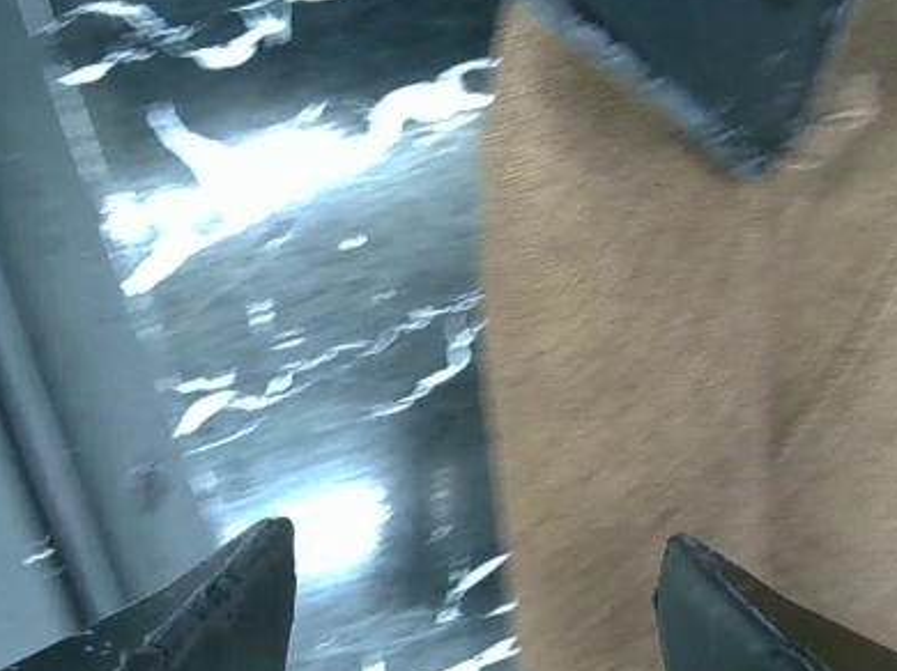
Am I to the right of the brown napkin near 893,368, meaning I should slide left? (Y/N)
N
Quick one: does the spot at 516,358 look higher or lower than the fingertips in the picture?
higher
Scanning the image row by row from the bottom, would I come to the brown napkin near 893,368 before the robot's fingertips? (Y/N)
N
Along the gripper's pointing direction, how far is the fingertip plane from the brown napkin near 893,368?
2.2 inches
